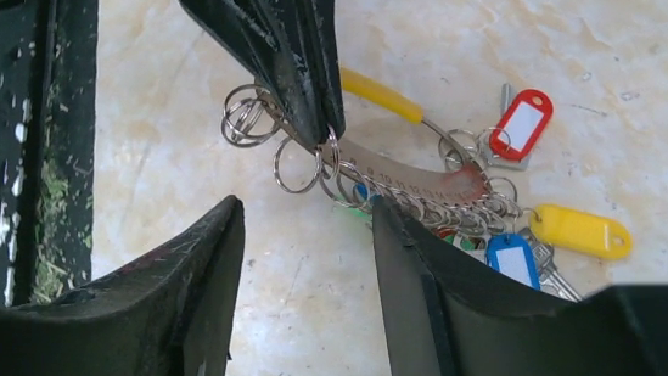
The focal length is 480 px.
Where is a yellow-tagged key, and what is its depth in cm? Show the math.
Location: (600, 236)
Edge pixels: (531, 219), (631, 245)
Size in pixels = sqrt((631 - 531)^2 + (245 - 219)^2) = 103 px
Real size: about 4.9 cm
Depth = focal length * real size / size in pixels = 480 * 4.9 / 103 = 22.8 cm
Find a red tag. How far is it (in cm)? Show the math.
Location: (525, 121)
Edge pixels: (505, 114), (539, 136)
Size in pixels = sqrt((539 - 505)^2 + (136 - 114)^2) = 40 px
Real size: about 2.1 cm
Depth = focal length * real size / size in pixels = 480 * 2.1 / 40 = 25.2 cm
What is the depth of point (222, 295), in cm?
11.2
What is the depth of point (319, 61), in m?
0.153
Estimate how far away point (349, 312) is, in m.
0.234
